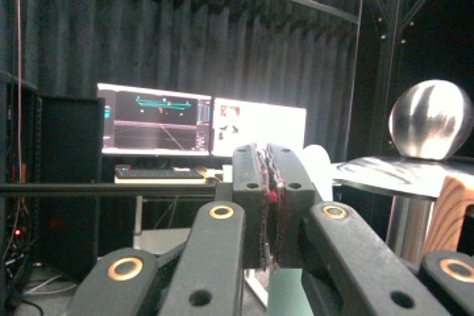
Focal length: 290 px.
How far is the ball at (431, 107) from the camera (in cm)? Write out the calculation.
True size ≈ 3.5 cm
Edge pixels: (431, 79), (431, 159)
Apparent size = 159 - 79 = 80 px
Distance from the camera = focal length × true size / apparent size = 290 × 3.5 / 80 = 12.7 cm
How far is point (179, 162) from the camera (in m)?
1.614
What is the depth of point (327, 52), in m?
2.336
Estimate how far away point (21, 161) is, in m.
1.411
